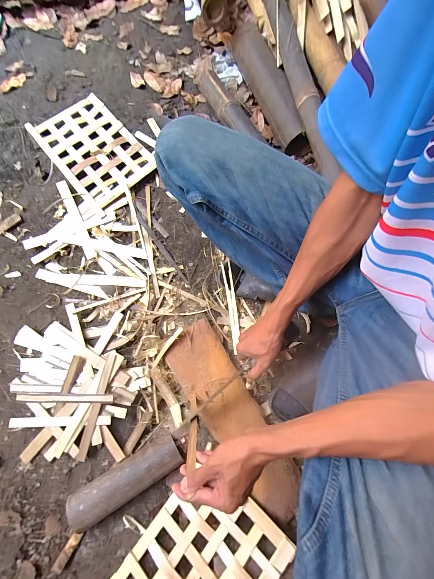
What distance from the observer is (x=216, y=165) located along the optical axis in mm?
371

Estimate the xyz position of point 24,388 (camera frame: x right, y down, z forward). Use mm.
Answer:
(-432, 222, 574)

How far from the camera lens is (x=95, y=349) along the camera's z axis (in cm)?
59.4

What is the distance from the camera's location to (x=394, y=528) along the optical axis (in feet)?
0.828

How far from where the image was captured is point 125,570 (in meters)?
0.495

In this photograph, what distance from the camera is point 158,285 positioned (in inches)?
25.61

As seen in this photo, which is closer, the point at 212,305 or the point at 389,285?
the point at 389,285

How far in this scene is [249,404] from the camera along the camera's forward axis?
562 millimetres

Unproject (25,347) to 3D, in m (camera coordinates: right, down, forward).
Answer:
(-0.449, 0.137, 0.600)

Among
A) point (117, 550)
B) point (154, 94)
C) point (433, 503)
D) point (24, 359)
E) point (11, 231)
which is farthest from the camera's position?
point (154, 94)

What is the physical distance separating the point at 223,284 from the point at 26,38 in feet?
3.445

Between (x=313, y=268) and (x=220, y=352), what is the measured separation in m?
0.308

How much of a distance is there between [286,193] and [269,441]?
1.130 ft

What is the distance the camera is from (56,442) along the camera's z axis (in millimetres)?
550

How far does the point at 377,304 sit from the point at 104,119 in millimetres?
851

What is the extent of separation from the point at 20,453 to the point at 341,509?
0.642 meters

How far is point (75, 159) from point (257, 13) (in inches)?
29.39

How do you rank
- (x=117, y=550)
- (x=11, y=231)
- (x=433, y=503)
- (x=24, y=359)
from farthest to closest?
1. (x=11, y=231)
2. (x=24, y=359)
3. (x=117, y=550)
4. (x=433, y=503)

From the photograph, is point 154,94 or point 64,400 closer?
point 64,400

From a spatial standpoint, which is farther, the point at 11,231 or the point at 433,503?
the point at 11,231

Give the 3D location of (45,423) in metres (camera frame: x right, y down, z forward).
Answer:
(-0.373, 0.291, 0.556)

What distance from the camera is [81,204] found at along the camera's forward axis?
0.687 meters

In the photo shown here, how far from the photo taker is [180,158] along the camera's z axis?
368mm
